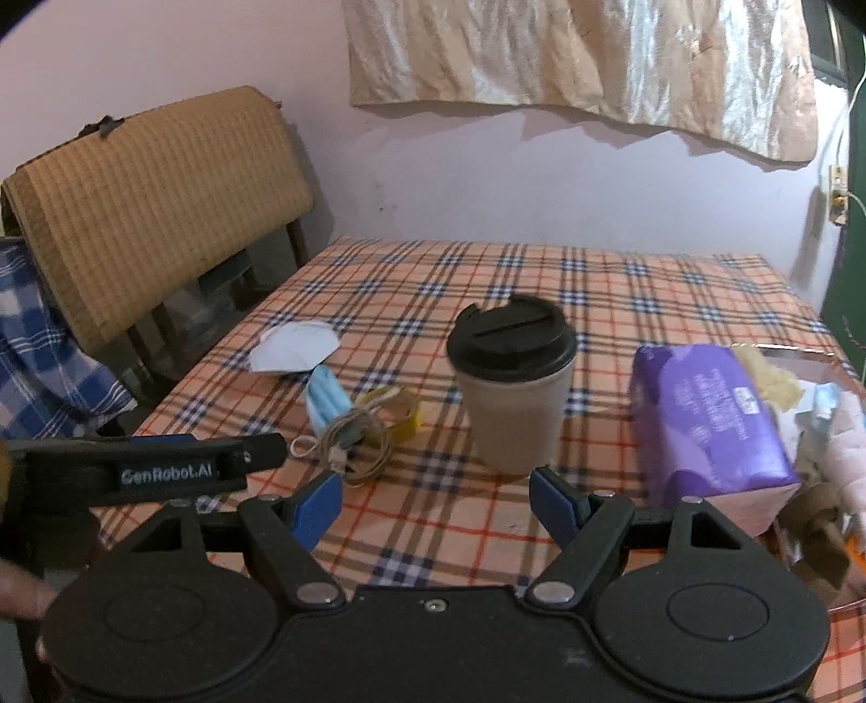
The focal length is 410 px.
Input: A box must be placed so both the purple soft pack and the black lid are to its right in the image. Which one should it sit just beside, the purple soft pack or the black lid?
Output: the black lid
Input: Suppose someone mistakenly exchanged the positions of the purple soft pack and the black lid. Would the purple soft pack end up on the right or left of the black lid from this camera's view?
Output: left
